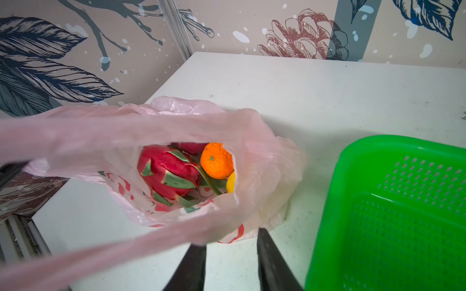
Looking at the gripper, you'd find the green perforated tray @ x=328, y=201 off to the right in this shot.
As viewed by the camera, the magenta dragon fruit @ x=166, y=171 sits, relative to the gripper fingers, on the left.
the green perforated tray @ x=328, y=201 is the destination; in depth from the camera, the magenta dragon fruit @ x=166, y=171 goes closer
